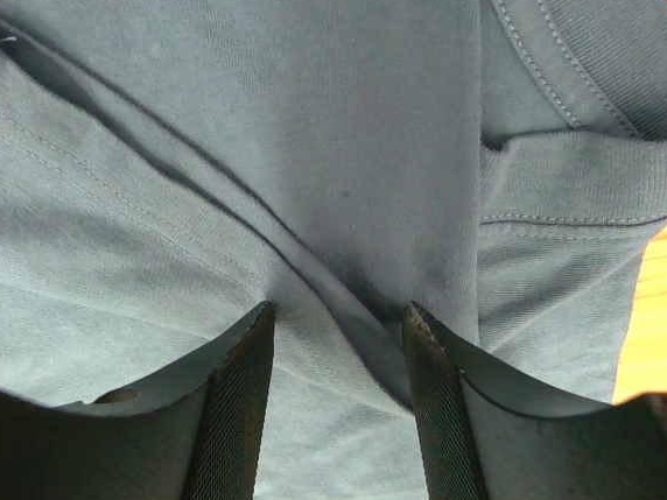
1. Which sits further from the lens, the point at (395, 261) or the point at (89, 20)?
point at (395, 261)
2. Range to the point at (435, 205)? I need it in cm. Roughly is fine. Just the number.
13
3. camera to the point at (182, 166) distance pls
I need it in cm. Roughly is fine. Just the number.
13
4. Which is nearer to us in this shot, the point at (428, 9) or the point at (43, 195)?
point at (428, 9)
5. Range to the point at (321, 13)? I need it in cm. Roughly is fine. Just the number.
11
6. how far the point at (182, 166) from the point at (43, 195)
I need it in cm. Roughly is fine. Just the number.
4
